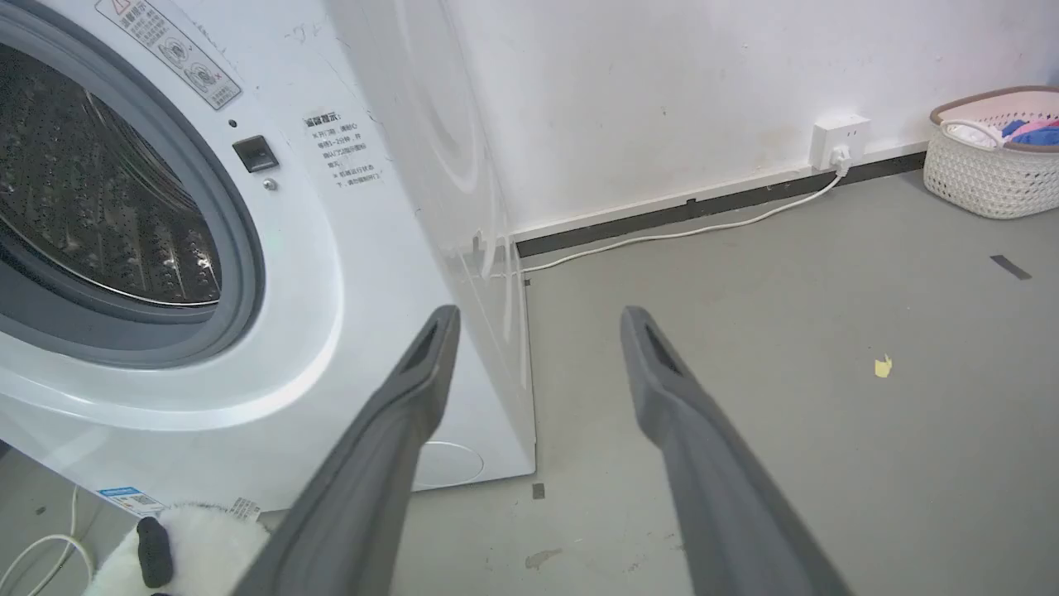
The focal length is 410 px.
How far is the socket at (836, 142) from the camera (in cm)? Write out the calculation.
Actual span ~ 11.3 cm
Opposite edges: (812, 142), (866, 142)
Apparent span = 866 - 812 = 54 px
Distance from the camera = focal length * actual span / apparent span = 410 * 11.3 / 54 = 85.8 cm
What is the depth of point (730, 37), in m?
0.728
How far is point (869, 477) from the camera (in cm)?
48.3
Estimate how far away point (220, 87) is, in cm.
25.6
